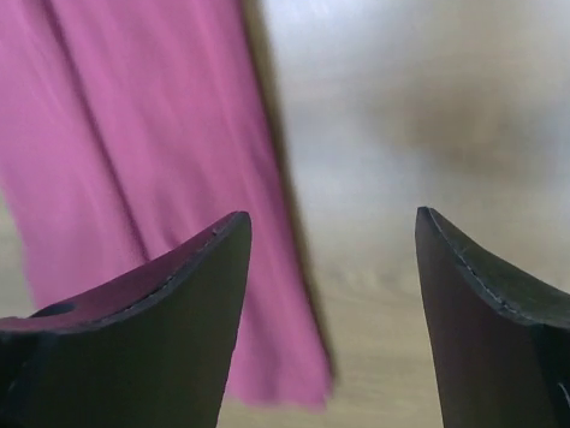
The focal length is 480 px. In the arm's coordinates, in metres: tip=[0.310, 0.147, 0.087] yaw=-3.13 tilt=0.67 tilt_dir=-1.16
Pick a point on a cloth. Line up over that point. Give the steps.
Cloth: at (110, 77)
Where the gripper would land: (379, 167)
Error right in the image ≈ -0.130 m
Error up in the image ≈ 0.038 m
Image right, in the arm's axes = (cos(yaw), sin(yaw)) = (cos(-3.13), sin(-3.13)) = (-1.000, -0.012)
Image up, in the arm's axes = (-sin(yaw), cos(yaw)) = (0.012, -1.000)
Move = error right · image right + error up · image up = -0.130 · (-1.000, -0.012) + 0.038 · (0.012, -1.000) = (0.130, -0.036) m
New position = tip + move = (0.310, 0.147) + (0.130, -0.036) = (0.440, 0.111) m
Distance to move = √(0.130² + (-0.036)²) = 0.135 m
Lined up to begin with (within 0.02 m)? 0.135 ≥ 0.02, so no
